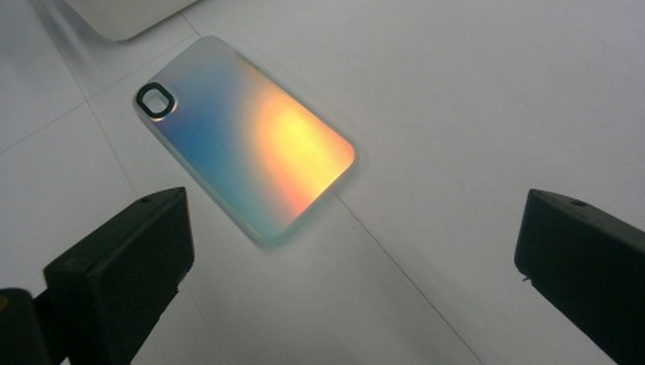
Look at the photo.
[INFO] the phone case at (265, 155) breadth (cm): 7.6
